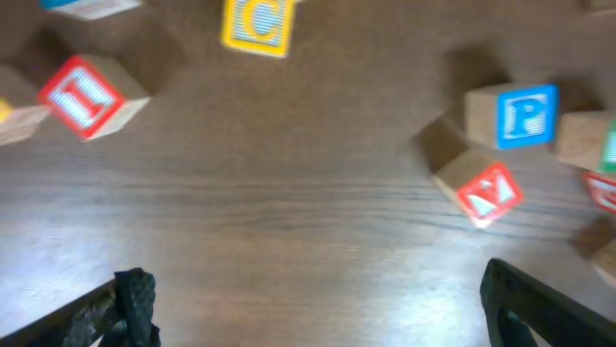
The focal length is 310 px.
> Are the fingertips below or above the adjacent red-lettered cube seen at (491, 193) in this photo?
below
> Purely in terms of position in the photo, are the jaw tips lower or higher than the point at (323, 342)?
higher
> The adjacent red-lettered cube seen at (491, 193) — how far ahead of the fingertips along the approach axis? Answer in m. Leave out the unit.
0.085
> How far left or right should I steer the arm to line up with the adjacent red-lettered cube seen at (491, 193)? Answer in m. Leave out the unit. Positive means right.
0.106
